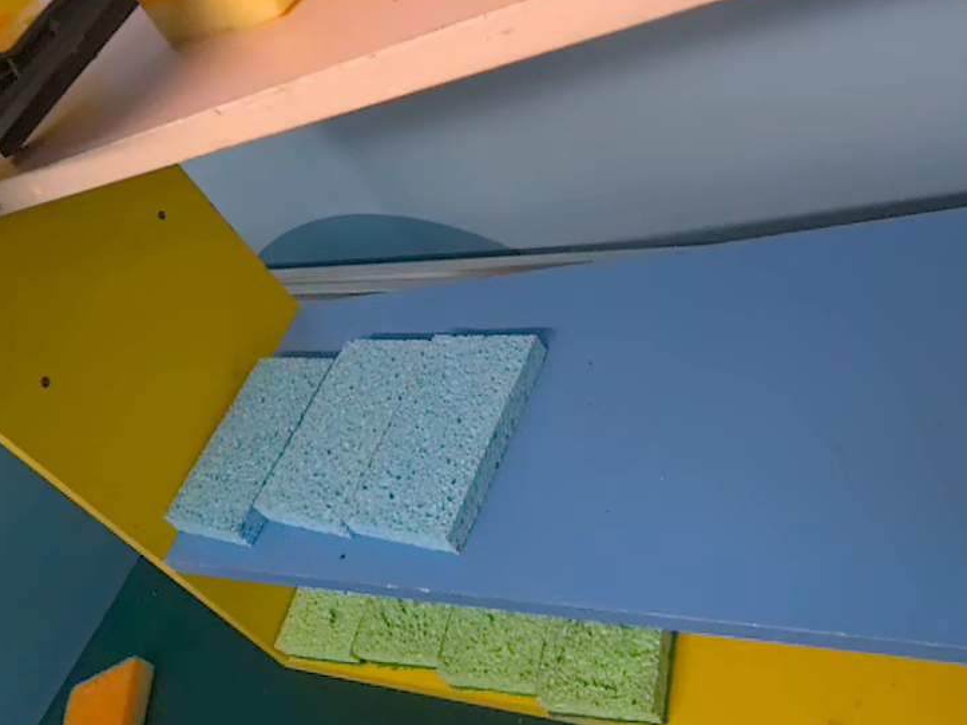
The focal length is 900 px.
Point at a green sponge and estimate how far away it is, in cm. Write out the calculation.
Location: (610, 661)
Opposite edges: (546, 665), (669, 678)
Size in pixels = √((669 - 546)² + (678 - 665)²) = 124 px
Real size ≈ 6.9 cm
Depth = focal length × real size / size in pixels = 900 × 6.9 / 124 = 50.1 cm
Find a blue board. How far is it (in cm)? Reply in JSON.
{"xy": [788, 455], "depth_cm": 38.7}
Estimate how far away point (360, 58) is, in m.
0.208
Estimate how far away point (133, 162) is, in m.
0.266
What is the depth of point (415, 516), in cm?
45.8
